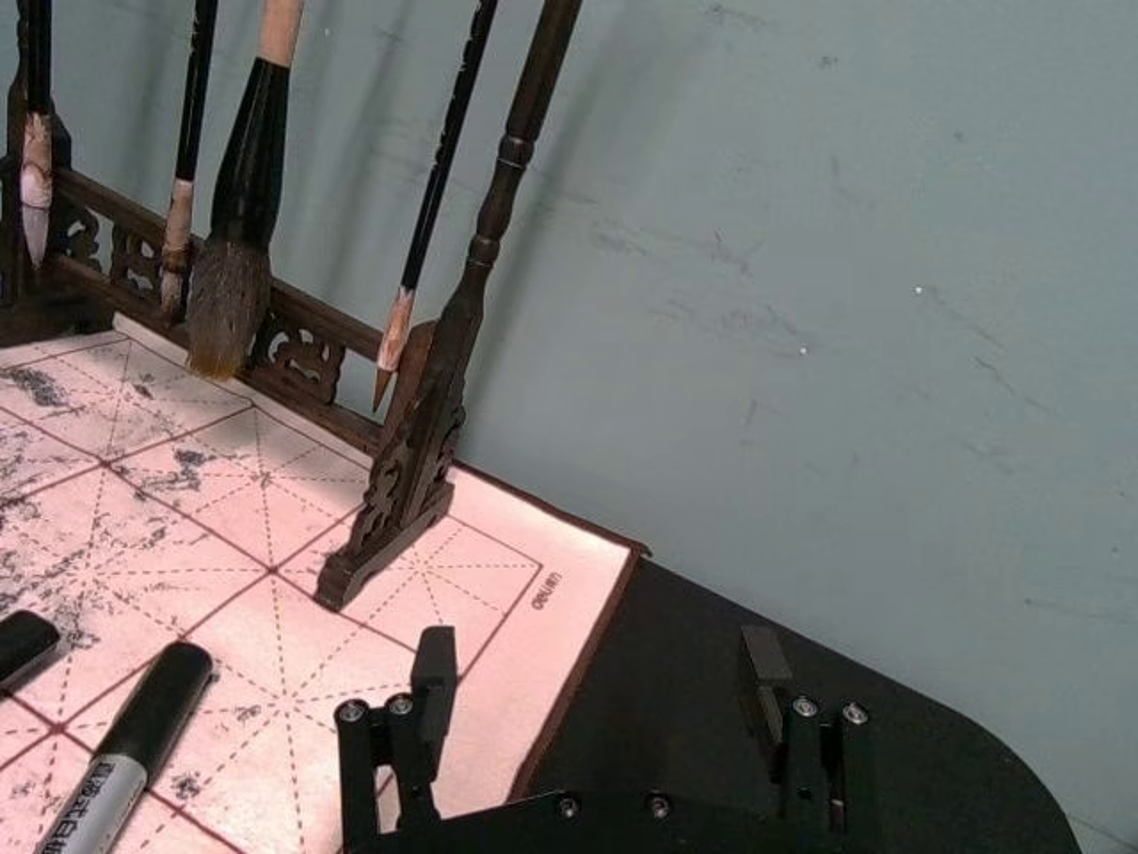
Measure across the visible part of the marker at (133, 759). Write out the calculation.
Actual size ≈ 1.9 cm
Edges: (103, 740), (157, 774)
Apparent size = sqrt((157 - 103)^2 + (774 - 740)^2) = 64 px
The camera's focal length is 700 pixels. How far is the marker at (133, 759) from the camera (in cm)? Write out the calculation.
Depth = focal length * actual size / apparent size = 700 * 1.9 / 64 = 20.8 cm
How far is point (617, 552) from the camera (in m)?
0.417
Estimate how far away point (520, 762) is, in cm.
27.3
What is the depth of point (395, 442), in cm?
30.3
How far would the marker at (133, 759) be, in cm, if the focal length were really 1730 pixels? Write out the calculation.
Depth = focal length * actual size / apparent size = 1730 * 1.9 / 64 = 51.4 cm
